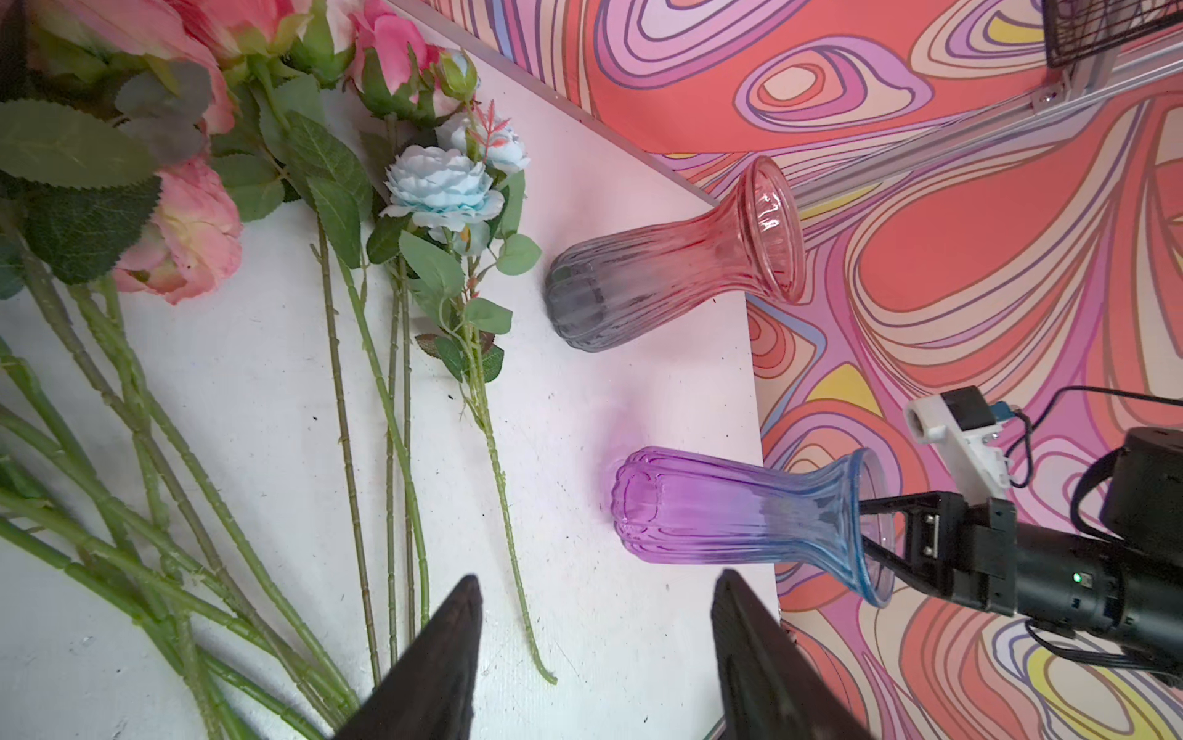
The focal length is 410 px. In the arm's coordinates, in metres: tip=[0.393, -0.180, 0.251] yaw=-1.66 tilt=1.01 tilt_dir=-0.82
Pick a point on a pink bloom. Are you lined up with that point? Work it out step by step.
Pink bloom: at (187, 253)
Where the gripper would land if it went straight down: (308, 516)
Gap right in the picture ≈ -0.074 m
Gap up in the picture ≈ 0.120 m
Picture right, in the arm's axes = (cos(yaw), sin(yaw)) = (cos(-1.66), sin(-1.66)) = (-0.089, -0.996)
Picture up, in the arm's axes = (-sin(yaw), cos(yaw)) = (0.996, -0.089)
Move = gap right · picture right + gap up · picture up = -0.074 · (-0.089, -0.996) + 0.120 · (0.996, -0.089) = (0.126, 0.063) m
Goal = tip + move = (0.393, -0.180) + (0.126, 0.063) = (0.519, -0.117) m
Distance to move = √(0.126² + 0.063²) = 0.141 m
Lined up (within 0.02 m)? 0.141 ≥ 0.02, so no
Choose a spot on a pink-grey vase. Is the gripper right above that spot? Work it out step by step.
Pink-grey vase: at (626, 281)
Where the gripper would land if it went straight down: (308, 516)
Gap right in the picture ≈ 0.182 m
Gap up in the picture ≈ 0.167 m
Picture right, in the arm's axes = (cos(yaw), sin(yaw)) = (cos(-1.66), sin(-1.66)) = (-0.089, -0.996)
Picture up, in the arm's axes = (-sin(yaw), cos(yaw)) = (0.996, -0.089)
Move = gap right · picture right + gap up · picture up = 0.182 · (-0.089, -0.996) + 0.167 · (0.996, -0.089) = (0.150, -0.196) m
Goal = tip + move = (0.393, -0.180) + (0.150, -0.196) = (0.543, -0.376) m
Distance to move = √(0.150² + (-0.196)²) = 0.247 m
Lined up (within 0.02 m)? 0.247 ≥ 0.02, so no
